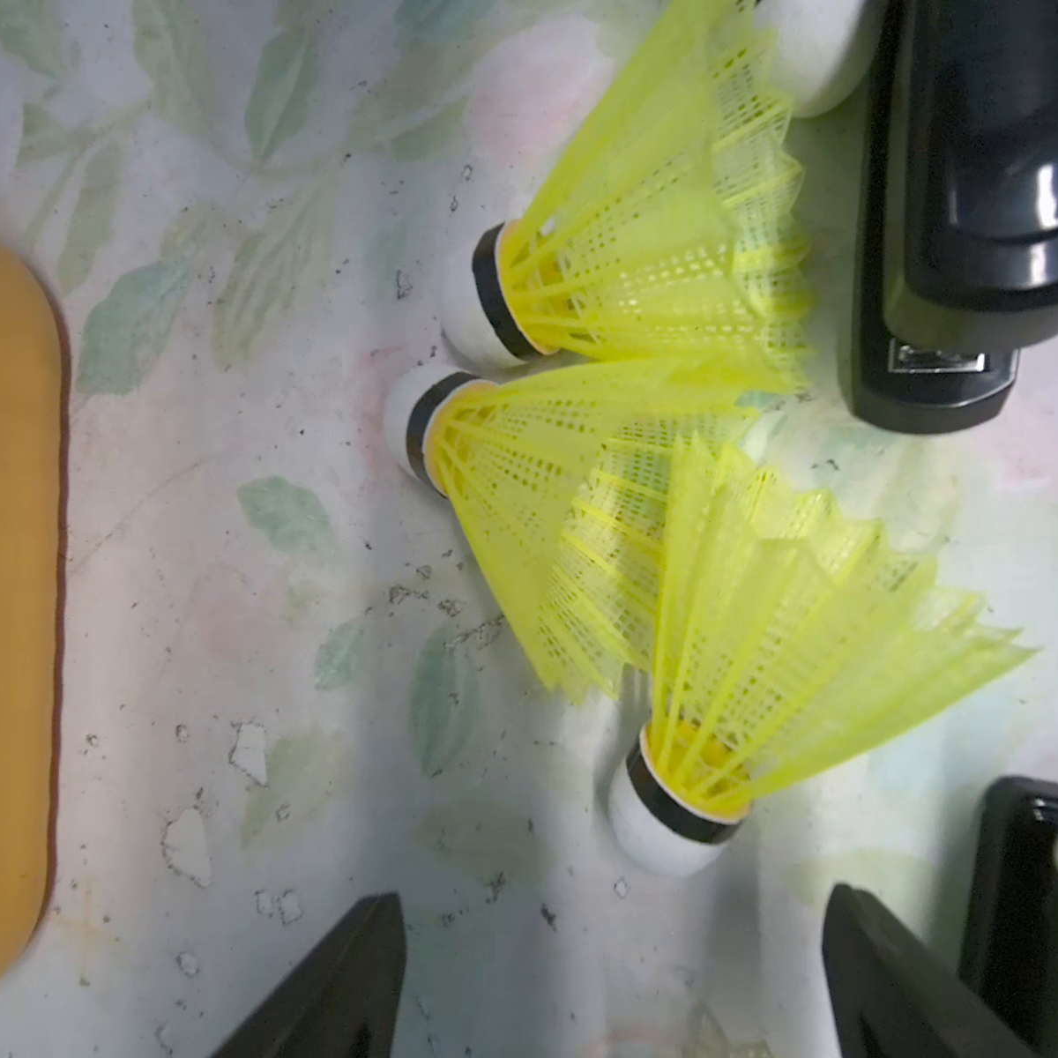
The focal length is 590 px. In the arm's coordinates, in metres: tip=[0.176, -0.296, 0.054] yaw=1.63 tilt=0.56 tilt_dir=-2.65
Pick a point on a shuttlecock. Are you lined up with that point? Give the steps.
Shuttlecock: at (651, 251)
Going straight down, the gripper lands at: (641, 843)
Gap right in the picture ≈ 0.007 m
Gap up in the picture ≈ 0.099 m
Picture right, in the arm's axes = (cos(yaw), sin(yaw)) = (cos(1.63), sin(1.63)) = (-0.059, 0.998)
Picture up, in the arm's axes = (-sin(yaw), cos(yaw)) = (-0.998, -0.059)
Move = gap right × picture right + gap up × picture up = 0.007 × (-0.059, 0.998) + 0.099 × (-0.998, -0.059) = (-0.099, 0.001) m
New position = tip + move = (0.176, -0.296) + (-0.099, 0.001) = (0.077, -0.295) m
Length of the move = √((-0.099)² + 0.001²) = 0.099 m
Lined up (within 0.02 m)? 0.099 ≥ 0.02, so no
